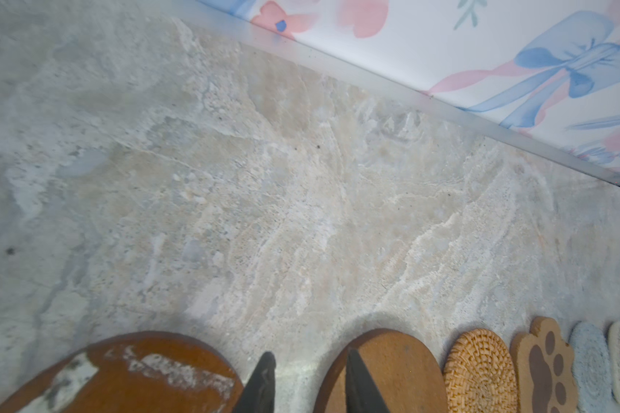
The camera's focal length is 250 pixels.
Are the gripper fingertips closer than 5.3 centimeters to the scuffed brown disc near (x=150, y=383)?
nope
